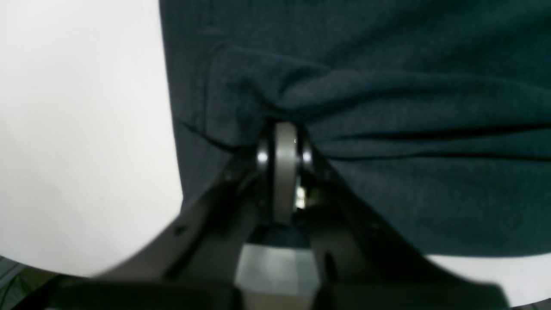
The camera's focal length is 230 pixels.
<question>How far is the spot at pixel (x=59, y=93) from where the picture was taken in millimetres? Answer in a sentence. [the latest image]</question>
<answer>As far as I can tell, the spot at pixel (x=59, y=93) is 127 mm from the camera.</answer>
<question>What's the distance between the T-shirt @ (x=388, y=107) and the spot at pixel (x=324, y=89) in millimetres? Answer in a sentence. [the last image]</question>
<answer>The T-shirt @ (x=388, y=107) and the spot at pixel (x=324, y=89) are 33 mm apart.</answer>
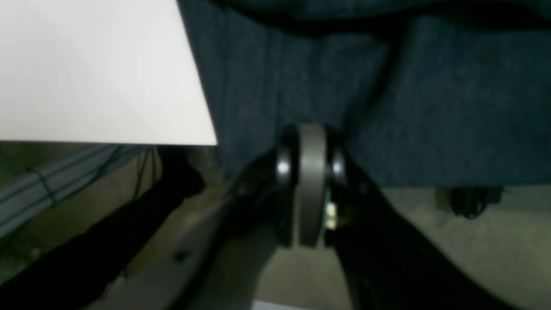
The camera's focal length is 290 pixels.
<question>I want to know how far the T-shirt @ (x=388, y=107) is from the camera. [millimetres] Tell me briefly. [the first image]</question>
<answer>The T-shirt @ (x=388, y=107) is at a depth of 114 mm.</answer>
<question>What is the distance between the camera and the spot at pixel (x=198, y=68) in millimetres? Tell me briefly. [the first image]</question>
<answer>The depth of the spot at pixel (x=198, y=68) is 112 mm.</answer>
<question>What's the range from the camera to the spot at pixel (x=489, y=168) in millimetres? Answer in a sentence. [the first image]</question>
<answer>Looking through the camera, the spot at pixel (x=489, y=168) is about 118 mm away.</answer>
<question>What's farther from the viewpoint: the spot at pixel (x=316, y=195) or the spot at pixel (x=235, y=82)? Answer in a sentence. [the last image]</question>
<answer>Comparing how far the spot at pixel (x=316, y=195) and the spot at pixel (x=235, y=82) are from the camera, the farther is the spot at pixel (x=235, y=82).</answer>
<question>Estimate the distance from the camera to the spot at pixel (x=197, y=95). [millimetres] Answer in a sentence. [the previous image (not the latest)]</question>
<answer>The camera is separated from the spot at pixel (x=197, y=95) by 115 mm.</answer>
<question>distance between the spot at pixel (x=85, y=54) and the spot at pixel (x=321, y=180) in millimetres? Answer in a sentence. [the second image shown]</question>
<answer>The distance of the spot at pixel (x=85, y=54) from the spot at pixel (x=321, y=180) is about 122 mm.</answer>
